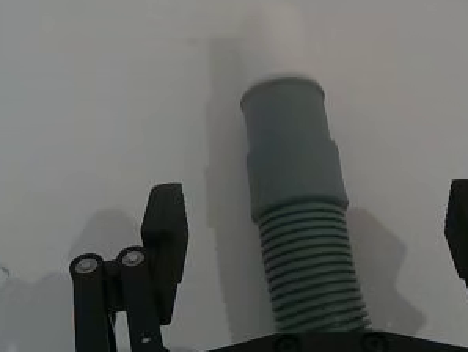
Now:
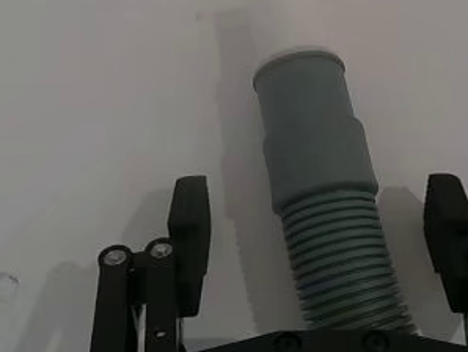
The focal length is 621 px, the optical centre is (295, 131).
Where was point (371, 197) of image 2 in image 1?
[341, 211]
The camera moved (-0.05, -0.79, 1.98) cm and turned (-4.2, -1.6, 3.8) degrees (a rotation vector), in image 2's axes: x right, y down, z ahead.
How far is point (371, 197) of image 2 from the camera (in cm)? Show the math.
Match in image 1: (341, 211)
Lens distortion: small
With the camera's turn undone = (341, 211) rotated by (4.2, 1.6, -3.8) degrees = (362, 161)
Parallax in y = 161 - 197 = -36 px
Pixels from centre = 161 - 131 = 30 px
Depth = (focal length * move down - pixels from centre * move ahead) / parallax = (621 * (-0.79) - 30 * 1.98) / (-36) = (-490.59 - 59.4) / (-36) = -549.99 / (-36) = 15.3 cm
